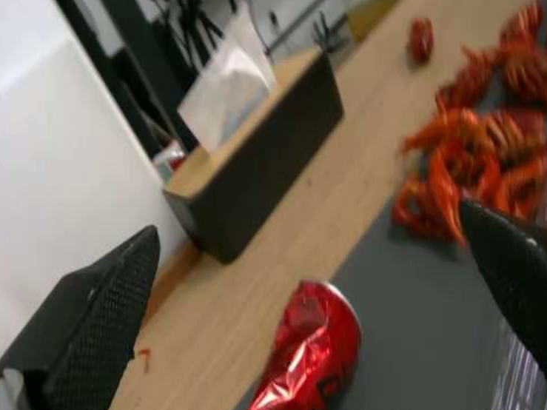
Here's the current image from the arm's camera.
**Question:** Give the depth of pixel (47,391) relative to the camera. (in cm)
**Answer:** Roughly 6.7 centimetres

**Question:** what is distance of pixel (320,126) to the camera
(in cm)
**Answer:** Roughly 44.7 centimetres

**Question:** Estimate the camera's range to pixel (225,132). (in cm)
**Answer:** Roughly 40.2 centimetres

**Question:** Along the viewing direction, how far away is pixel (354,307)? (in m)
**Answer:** Roughly 0.283 metres

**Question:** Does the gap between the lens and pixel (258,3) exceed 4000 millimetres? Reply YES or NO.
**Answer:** NO

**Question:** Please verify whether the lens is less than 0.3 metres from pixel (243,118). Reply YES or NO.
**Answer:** NO

